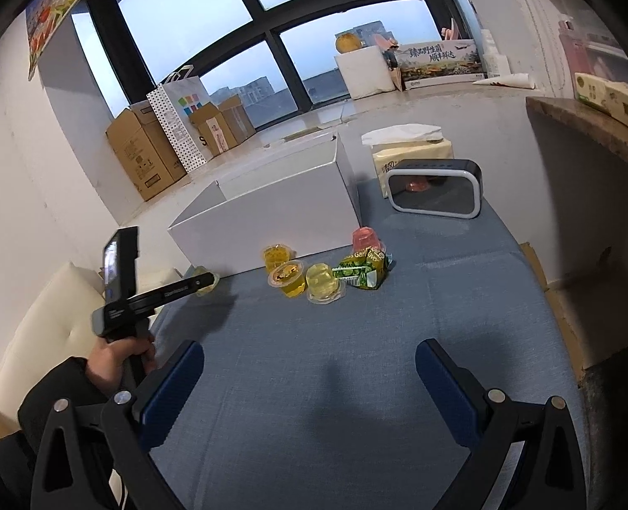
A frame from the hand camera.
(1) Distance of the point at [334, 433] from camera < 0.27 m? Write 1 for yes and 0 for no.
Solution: 1
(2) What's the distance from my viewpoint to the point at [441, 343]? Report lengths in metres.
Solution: 0.191
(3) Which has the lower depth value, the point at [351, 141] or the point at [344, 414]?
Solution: point at [344, 414]
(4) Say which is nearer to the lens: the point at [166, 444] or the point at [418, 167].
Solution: point at [166, 444]
